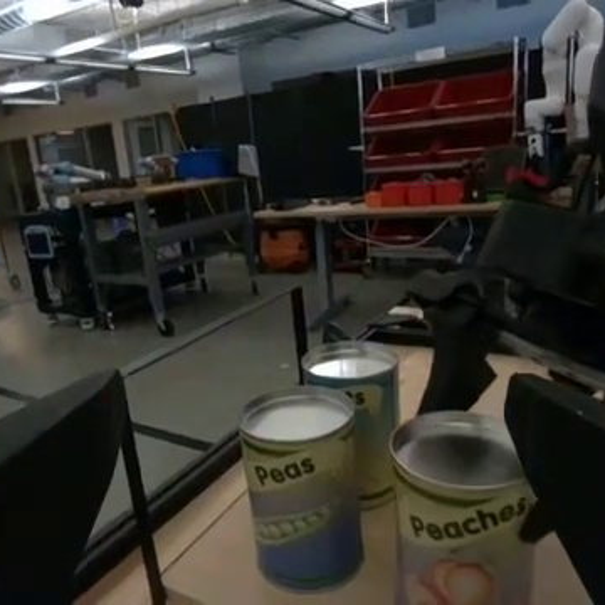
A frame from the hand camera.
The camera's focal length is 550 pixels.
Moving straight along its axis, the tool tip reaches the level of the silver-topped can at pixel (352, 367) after 25.0 cm.
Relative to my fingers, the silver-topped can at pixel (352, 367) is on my right.
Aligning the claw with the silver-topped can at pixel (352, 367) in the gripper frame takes 4.0 cm right and 11.5 cm down.
